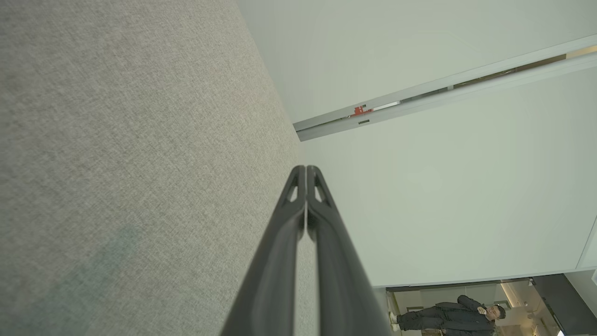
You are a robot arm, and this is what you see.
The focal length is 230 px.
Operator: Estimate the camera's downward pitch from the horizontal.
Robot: 24 degrees.
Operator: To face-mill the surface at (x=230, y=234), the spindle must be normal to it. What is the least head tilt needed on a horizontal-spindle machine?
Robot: 90 degrees.
